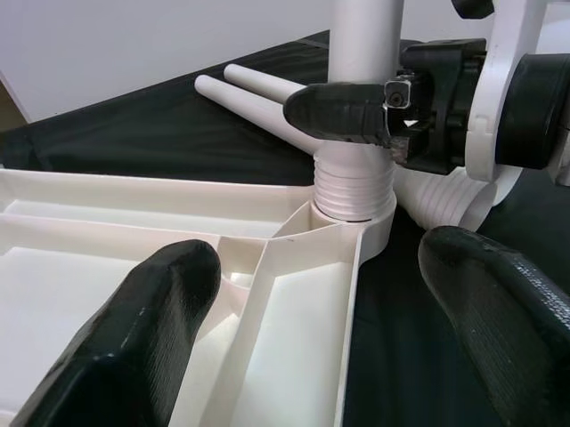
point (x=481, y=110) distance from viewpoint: 136 millimeters
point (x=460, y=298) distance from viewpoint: 84 millimeters
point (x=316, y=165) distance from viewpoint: 220 millimeters
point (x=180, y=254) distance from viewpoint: 84 millimeters
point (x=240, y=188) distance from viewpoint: 258 millimeters
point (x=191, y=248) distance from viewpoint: 91 millimeters
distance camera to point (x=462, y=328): 83 millimeters
